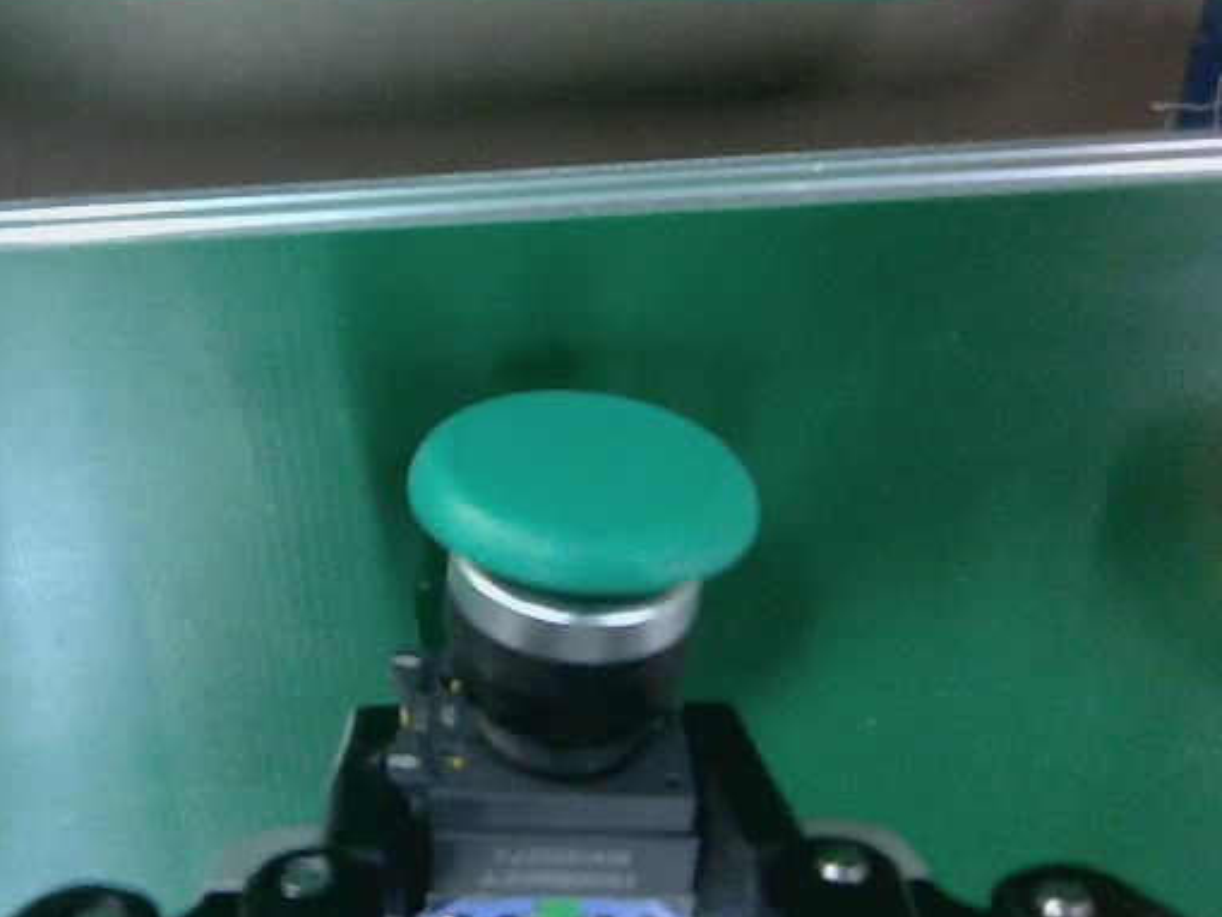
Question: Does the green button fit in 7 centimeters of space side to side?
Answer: yes

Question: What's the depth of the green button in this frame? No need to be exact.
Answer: 13 centimeters

